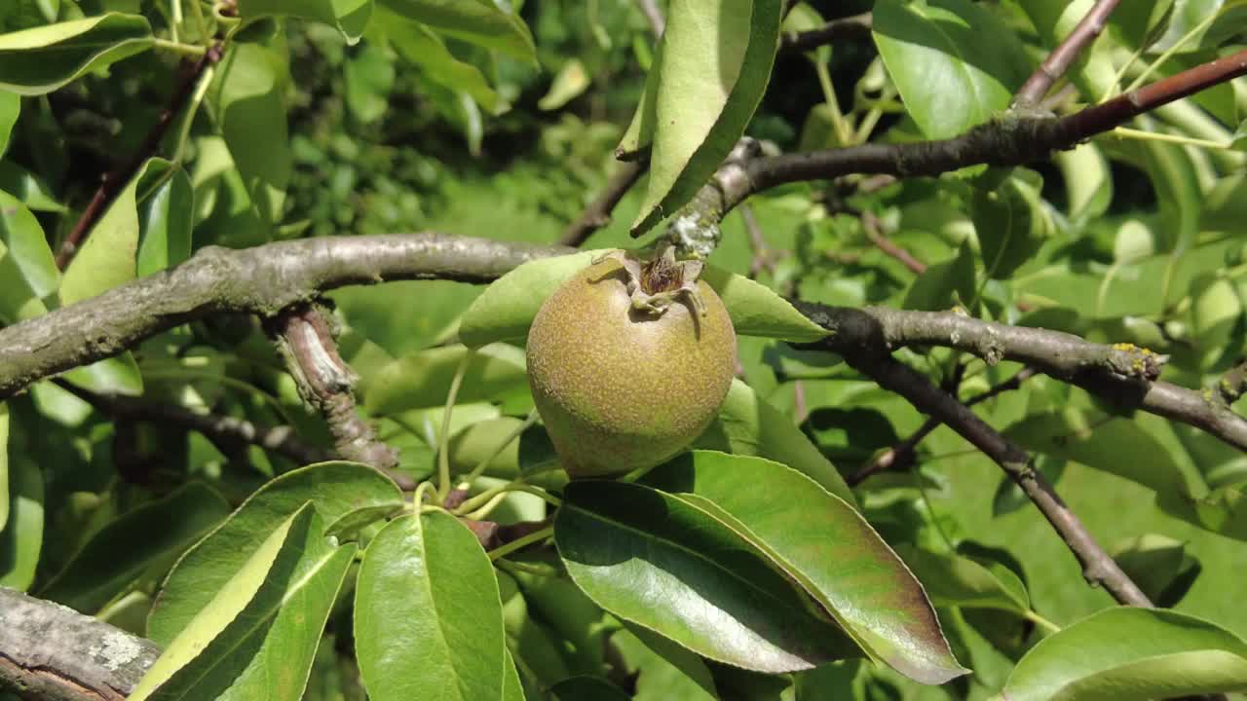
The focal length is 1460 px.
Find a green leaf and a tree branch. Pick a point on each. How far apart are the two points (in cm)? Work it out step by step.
Green leaf: at (556, 271), depth ≈ 28.8 cm
Tree branch: at (1007, 464), depth ≈ 34.1 cm
Difference in the image plane ≈ 11.1 cm
Depth difference = 34.1 − 28.8 = 5.3 cm
Straight-line distance = √(difference in the image plane² + depth difference²) = √(11.1² + 5.3²) = 12.3 cm
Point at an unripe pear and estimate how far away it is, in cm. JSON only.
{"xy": [630, 363], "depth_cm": 26.3}
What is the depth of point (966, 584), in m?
0.340
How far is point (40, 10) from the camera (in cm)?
34.6
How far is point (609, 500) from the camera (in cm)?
28.4
